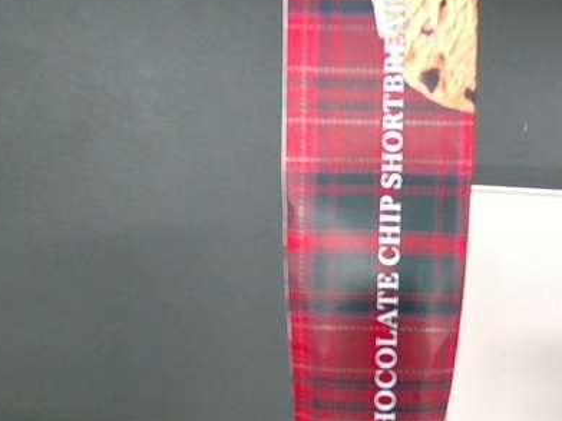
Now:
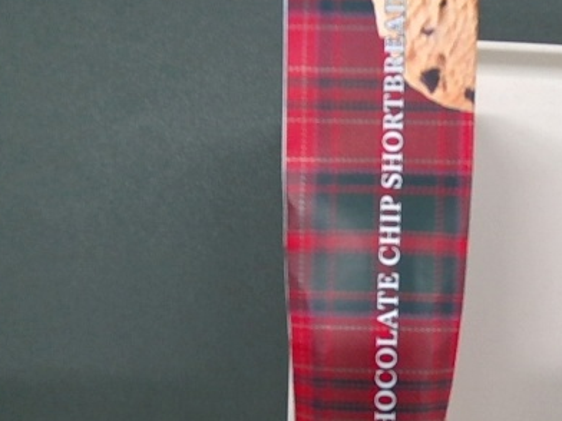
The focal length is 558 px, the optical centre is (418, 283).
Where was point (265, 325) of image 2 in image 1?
hidden
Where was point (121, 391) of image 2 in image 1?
hidden
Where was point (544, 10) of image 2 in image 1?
[505, 170]
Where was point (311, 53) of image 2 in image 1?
moved
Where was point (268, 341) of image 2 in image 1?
hidden
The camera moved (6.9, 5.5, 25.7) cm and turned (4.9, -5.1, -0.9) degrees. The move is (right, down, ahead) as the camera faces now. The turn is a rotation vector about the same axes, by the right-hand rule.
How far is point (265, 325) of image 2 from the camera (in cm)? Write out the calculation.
In image 1: hidden, so can't triangulate
Estimated depth ≈ 23.0 cm
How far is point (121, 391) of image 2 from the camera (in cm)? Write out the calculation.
In image 1: hidden, so can't triangulate
Estimated depth ≈ 23.0 cm
